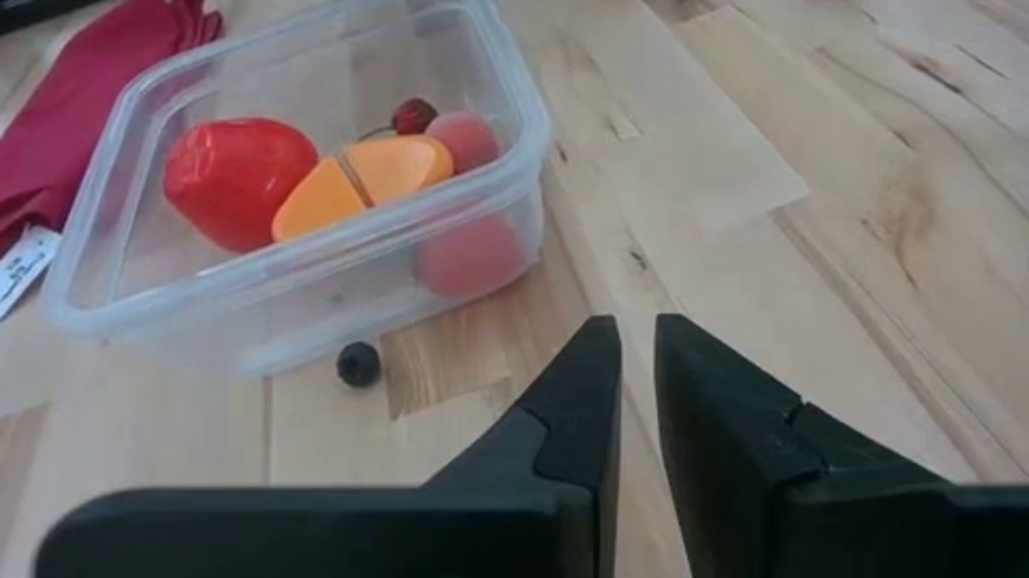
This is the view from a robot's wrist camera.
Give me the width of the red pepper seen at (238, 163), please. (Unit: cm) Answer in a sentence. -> A grasp on the red pepper seen at (238, 163) requires a jaw opening of about 5.0 centimeters.
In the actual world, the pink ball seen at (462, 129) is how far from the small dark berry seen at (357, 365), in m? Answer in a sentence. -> Going straight from the pink ball seen at (462, 129) to the small dark berry seen at (357, 365) covers 0.112 meters.
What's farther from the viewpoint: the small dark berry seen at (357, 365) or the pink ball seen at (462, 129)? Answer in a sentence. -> Looking at the small dark berry seen at (357, 365) and the pink ball seen at (462, 129), the one further back is the pink ball.
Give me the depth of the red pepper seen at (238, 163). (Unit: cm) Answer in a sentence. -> From where the picture was taken, the red pepper seen at (238, 163) is about 27.9 centimeters away.
